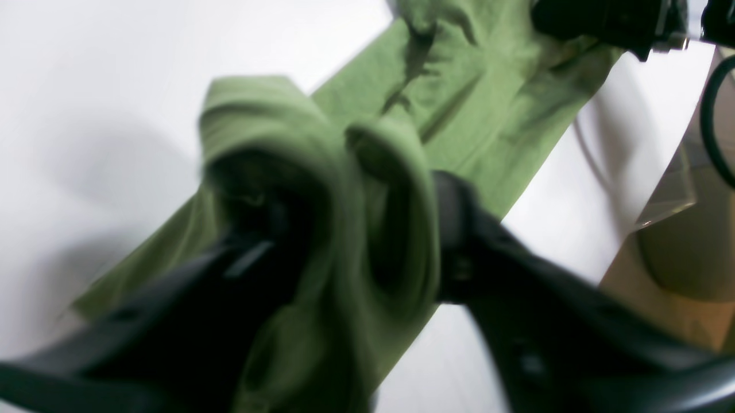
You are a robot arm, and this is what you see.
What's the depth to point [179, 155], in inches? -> 6.9 in
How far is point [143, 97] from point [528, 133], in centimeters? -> 27.1 cm
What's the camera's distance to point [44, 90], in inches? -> 6.1 in
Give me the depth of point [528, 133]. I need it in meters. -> 0.259 m
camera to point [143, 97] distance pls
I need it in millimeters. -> 171 mm
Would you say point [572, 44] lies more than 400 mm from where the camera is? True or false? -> False
